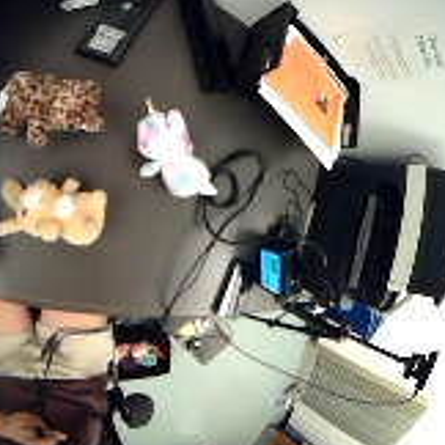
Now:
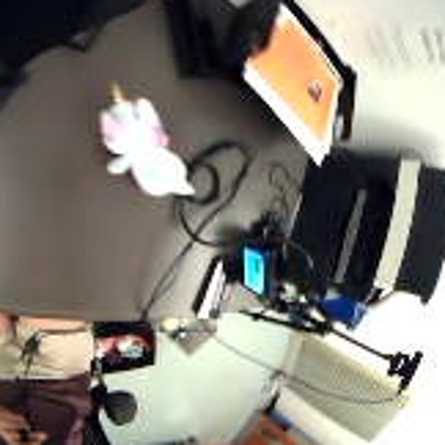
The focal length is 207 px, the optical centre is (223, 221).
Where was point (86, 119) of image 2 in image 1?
[122, 128]
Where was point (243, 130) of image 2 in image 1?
[258, 140]
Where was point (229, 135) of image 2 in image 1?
[246, 145]
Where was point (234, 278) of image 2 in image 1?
[251, 280]
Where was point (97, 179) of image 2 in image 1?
[129, 182]
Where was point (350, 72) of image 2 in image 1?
[354, 83]
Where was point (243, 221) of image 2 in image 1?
[259, 224]
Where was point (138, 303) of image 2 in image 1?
[162, 300]
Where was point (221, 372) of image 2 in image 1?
[235, 383]
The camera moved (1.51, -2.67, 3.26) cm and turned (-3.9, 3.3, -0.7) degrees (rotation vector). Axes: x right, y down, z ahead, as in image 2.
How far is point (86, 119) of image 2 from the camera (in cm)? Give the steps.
Same point in image 1: (122, 128)
Lens distortion: too large to triangulate
Depth ≈ 25.7 cm
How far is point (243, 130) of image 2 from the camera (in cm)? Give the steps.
Same point in image 1: (258, 140)
Lens distortion: too large to triangulate
Depth ≈ 43.3 cm
